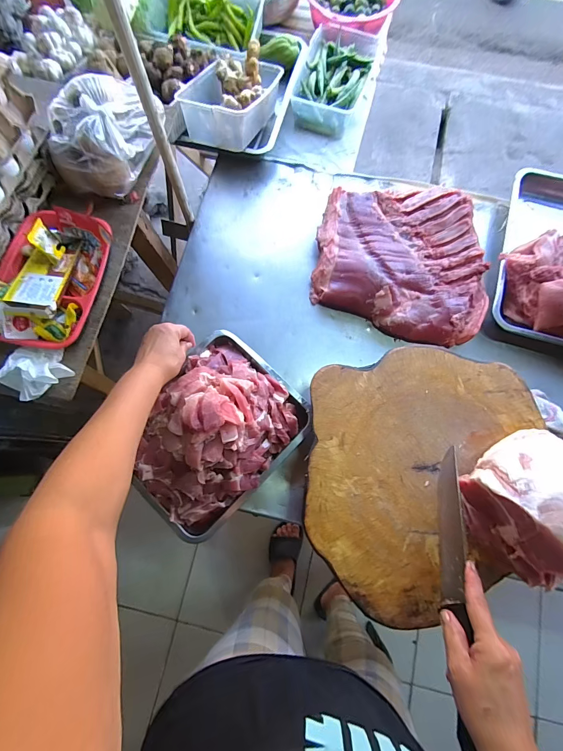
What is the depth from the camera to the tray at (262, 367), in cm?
54.7
